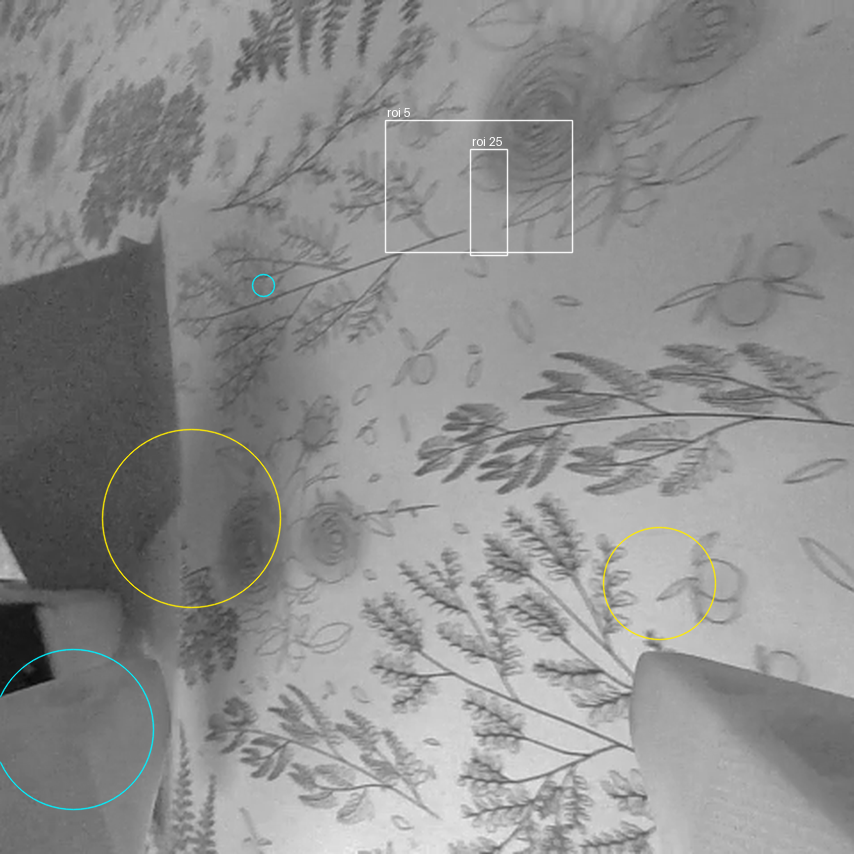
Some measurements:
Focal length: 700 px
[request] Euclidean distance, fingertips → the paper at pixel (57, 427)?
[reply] 164 millimeters.
